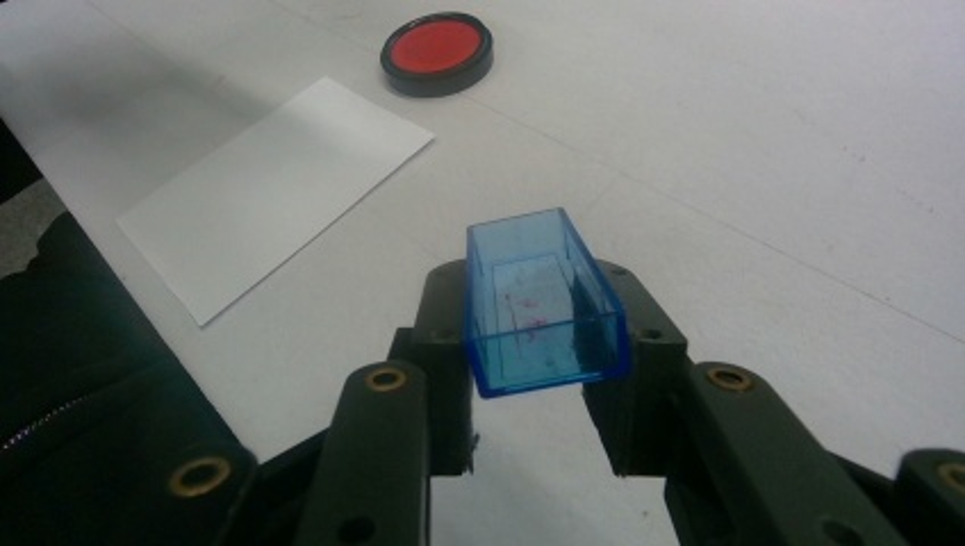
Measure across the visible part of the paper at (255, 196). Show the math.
Actual size ≈ 14.6 cm
Endpoints: (159, 273), (372, 105)
Size in the image = sqrt((372 - 159)^2 + (273 - 105)^2) = 271 px
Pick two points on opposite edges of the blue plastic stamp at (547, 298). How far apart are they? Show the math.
Actual size ≈ 2.3 cm
Endpoints: (468, 312), (611, 288)
Size in the image = sqrt((611 - 468)^2 + (312 - 288)^2) = 145 px
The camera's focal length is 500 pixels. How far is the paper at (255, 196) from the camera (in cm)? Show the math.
Distance = focal length * actual size / size in the image = 500 * 14.6 / 271 = 26.9 cm
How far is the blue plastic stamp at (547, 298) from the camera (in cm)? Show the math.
Distance = focal length * actual size / size in the image = 500 * 2.3 / 145 = 7.9 cm
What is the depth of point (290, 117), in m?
0.297
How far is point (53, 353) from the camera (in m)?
0.232
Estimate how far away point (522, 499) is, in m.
0.165
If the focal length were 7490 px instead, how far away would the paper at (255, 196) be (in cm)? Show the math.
Distance = focal length * actual size / size in the image = 7490 * 14.6 / 271 = 403.5 cm
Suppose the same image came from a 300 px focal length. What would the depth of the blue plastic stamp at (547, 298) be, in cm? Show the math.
Distance = focal length * actual size / size in the image = 300 * 2.3 / 145 = 4.8 cm
